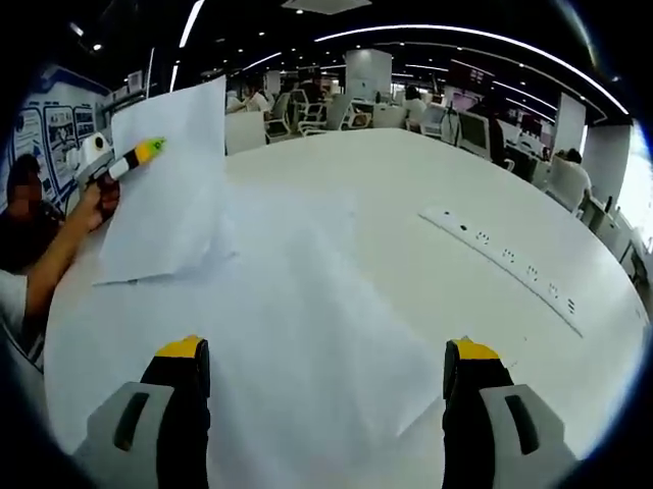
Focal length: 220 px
Q1. How much extra depth does the surface at (508, 227) have over the surface at (320, 317)?
A1. Approximately 9.5 centimetres.

Q2. Let me know the depth of the counter at (408, 194).
A2. Approximately 29.9 centimetres.

Q3. Distance of the surface at (396, 163) from the lens?
A3. Approximately 40.9 centimetres.

